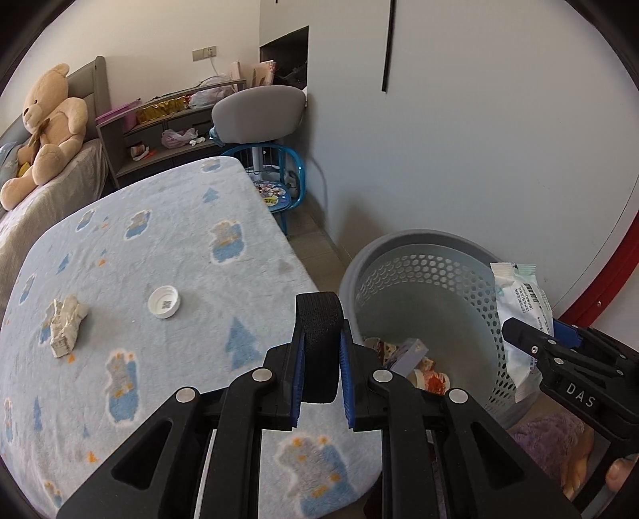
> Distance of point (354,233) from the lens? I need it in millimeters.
794 mm or so.
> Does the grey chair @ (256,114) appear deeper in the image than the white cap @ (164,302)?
Yep
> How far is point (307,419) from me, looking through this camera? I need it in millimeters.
Point (307,419) sits about 176 mm away.
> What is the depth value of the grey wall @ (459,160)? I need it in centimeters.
Looks like 33.5 cm.
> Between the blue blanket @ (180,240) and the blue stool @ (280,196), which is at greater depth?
The blue stool, I'd say.
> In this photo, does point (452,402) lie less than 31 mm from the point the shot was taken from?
Nope
